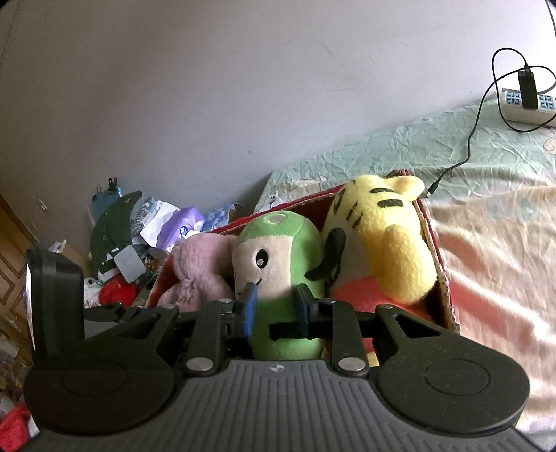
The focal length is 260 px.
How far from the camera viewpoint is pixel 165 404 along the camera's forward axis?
0.132ft

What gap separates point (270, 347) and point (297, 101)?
0.541m

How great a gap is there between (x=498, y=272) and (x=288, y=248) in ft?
0.766

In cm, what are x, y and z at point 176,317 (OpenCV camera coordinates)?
(-3.7, 3.3, 8.4)

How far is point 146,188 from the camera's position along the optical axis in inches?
33.25

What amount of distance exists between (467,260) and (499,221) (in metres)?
0.075

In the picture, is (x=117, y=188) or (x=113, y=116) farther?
(x=117, y=188)

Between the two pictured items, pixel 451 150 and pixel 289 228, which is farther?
pixel 451 150

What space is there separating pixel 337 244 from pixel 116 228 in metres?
0.672

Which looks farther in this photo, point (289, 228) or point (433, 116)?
point (433, 116)

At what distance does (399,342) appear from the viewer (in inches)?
2.46

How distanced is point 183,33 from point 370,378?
0.687 m

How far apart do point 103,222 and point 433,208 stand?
816 millimetres

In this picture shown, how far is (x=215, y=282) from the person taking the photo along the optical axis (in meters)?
0.209

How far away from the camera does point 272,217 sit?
0.622 feet

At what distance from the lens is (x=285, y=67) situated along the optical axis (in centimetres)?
49.5

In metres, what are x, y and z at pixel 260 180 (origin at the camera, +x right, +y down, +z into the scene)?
(-0.053, -0.128, 0.725)

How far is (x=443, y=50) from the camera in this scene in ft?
1.217

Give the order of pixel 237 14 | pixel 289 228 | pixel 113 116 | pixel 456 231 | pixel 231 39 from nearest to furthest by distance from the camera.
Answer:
pixel 289 228 < pixel 456 231 < pixel 237 14 < pixel 231 39 < pixel 113 116

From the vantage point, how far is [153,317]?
8.0 cm

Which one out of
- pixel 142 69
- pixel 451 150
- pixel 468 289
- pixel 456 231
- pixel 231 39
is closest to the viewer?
pixel 468 289

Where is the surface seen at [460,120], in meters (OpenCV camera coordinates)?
(0.376, -0.218, 0.410)

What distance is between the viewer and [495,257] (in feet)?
0.700
